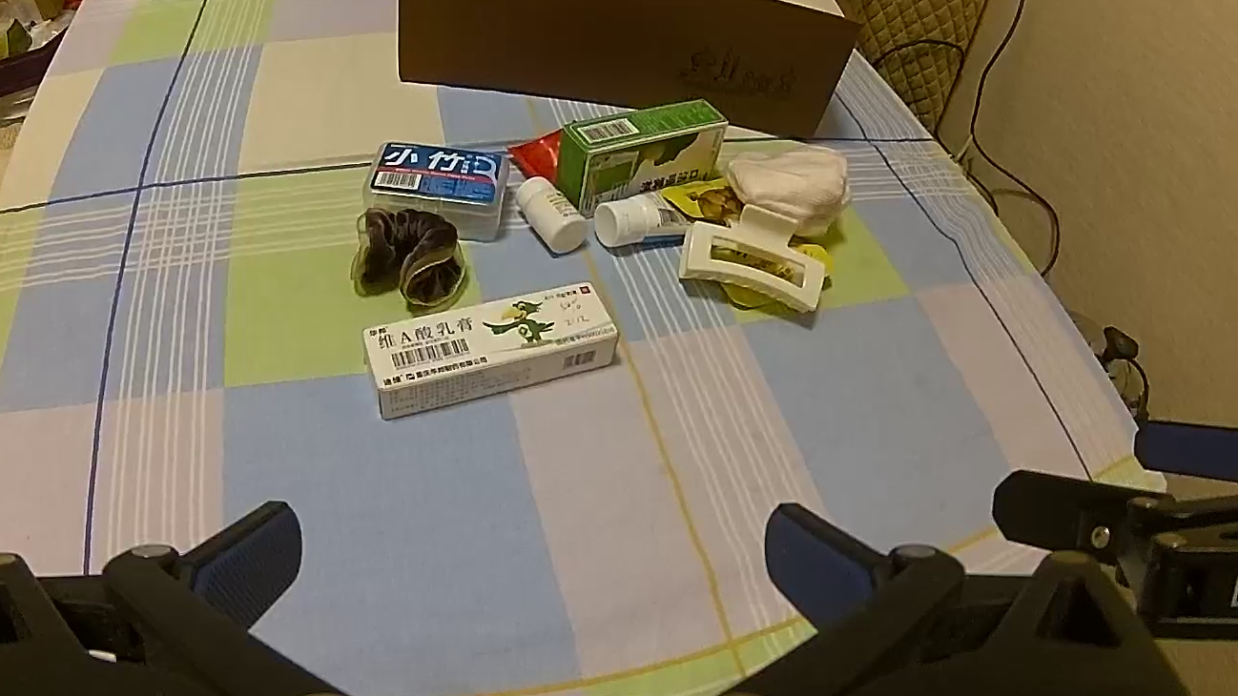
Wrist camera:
[request] Give your best guess for how wide the brown scrunchie near (410, 250) is. Report lengths in cm. Reply in plain English.
[reply] From the image, the width of the brown scrunchie near (410, 250) is estimated at 6 cm.
[request] Camera distance of the brown scrunchie near (410, 250) (cm)? Reply in plain English.
[reply] The z-distance from the camera to the brown scrunchie near (410, 250) is 39 cm.
[request] What's the distance to the white cloth near (802, 186) from the camera position (cm)? Reply in plain English.
[reply] From the lens, the white cloth near (802, 186) is about 42 cm away.
